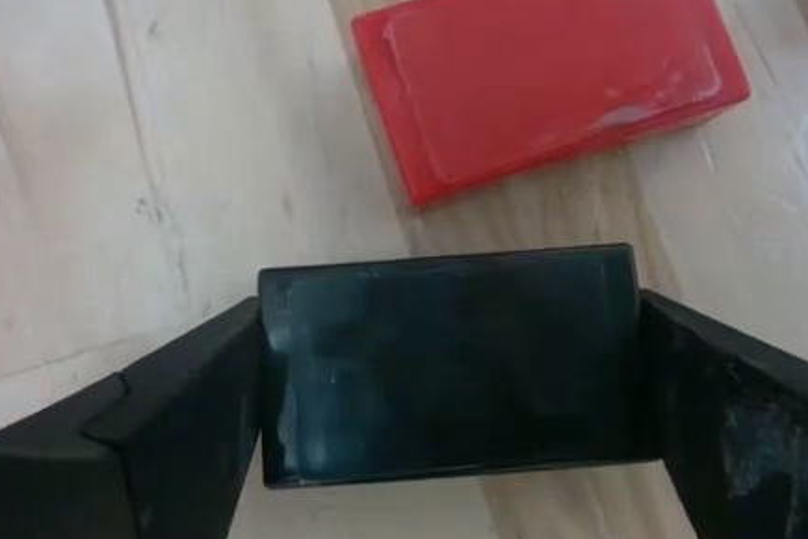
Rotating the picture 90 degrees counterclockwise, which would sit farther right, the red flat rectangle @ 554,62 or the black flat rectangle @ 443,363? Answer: the black flat rectangle
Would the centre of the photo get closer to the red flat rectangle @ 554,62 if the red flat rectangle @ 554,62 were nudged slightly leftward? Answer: yes
